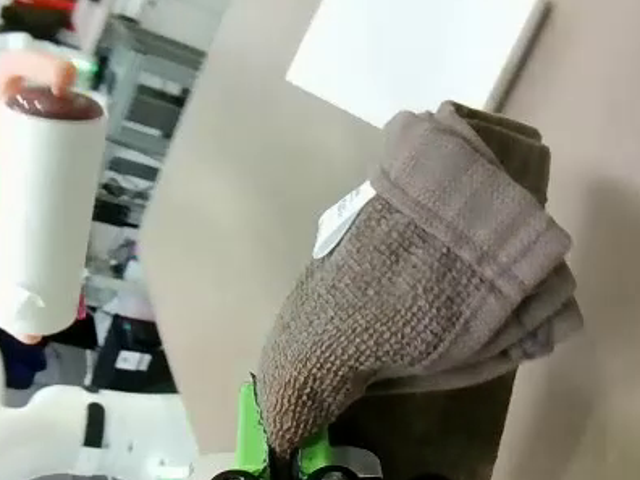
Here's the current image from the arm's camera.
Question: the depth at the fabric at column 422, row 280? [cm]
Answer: 11.4 cm

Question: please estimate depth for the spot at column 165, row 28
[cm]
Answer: 246.0 cm

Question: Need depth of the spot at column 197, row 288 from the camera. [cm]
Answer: 57.4 cm

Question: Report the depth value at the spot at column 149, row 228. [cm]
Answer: 75.4 cm

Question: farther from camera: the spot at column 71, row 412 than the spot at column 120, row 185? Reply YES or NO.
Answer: NO

